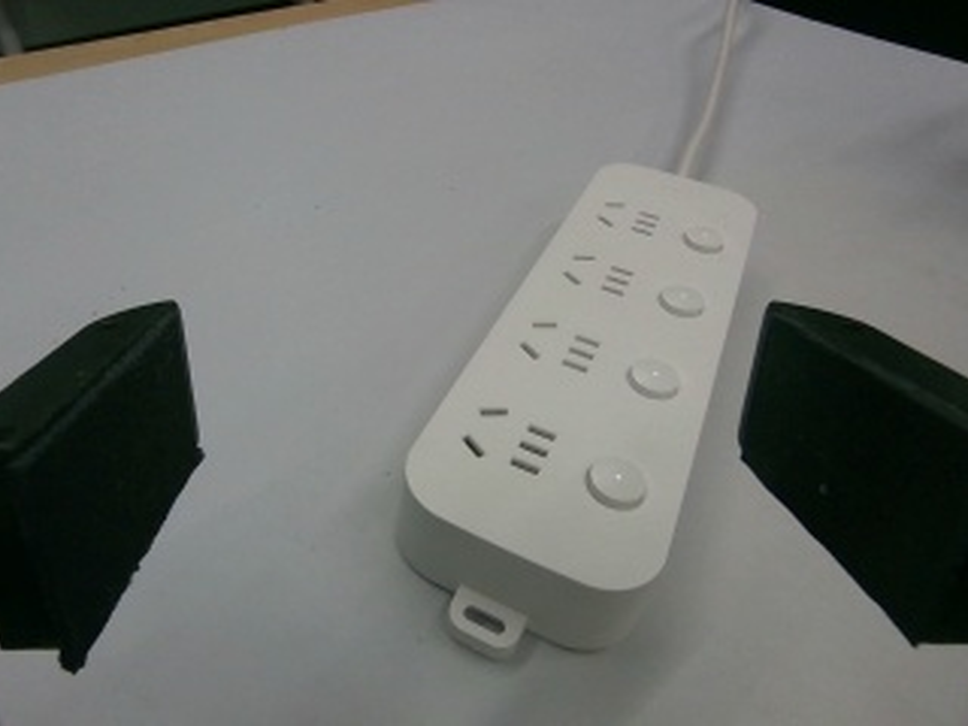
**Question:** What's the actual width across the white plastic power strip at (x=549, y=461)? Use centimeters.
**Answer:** Close to 6.7 centimeters.

